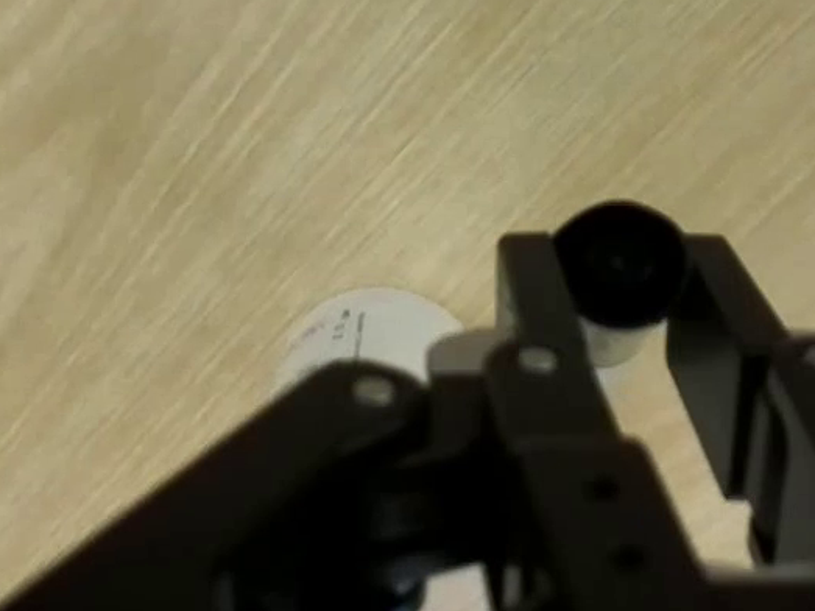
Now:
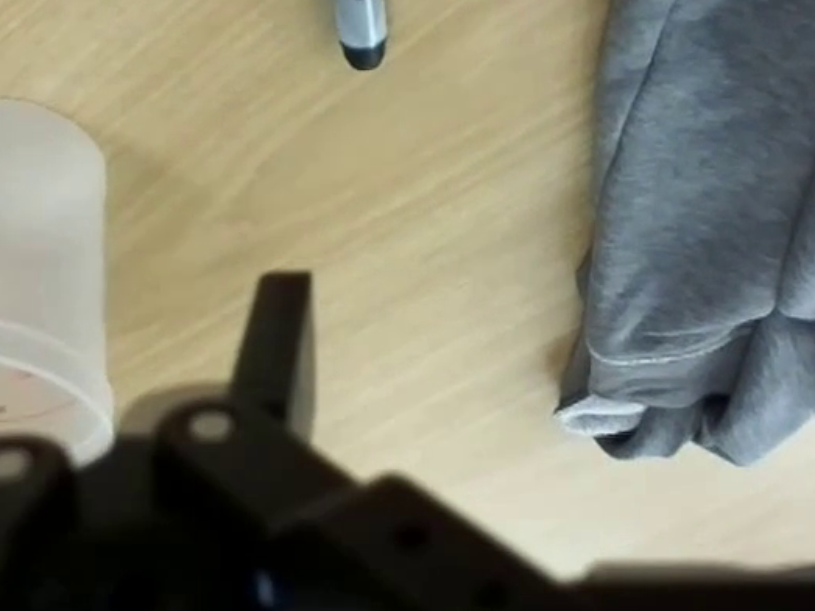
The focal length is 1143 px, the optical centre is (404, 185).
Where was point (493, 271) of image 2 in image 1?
out of view
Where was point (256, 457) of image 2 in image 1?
on the gripper
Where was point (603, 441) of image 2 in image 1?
out of view
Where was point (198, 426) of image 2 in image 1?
on the gripper
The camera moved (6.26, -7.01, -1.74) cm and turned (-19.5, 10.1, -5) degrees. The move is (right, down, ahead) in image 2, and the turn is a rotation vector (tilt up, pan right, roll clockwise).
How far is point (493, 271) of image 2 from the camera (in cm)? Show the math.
Same point in image 1: out of view, so can't triangulate
Estimated depth ~ 49.8 cm
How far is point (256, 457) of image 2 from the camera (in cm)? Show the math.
Same point in image 1: it moves with the camera, so can't triangulate
Estimated depth ~ 11.0 cm
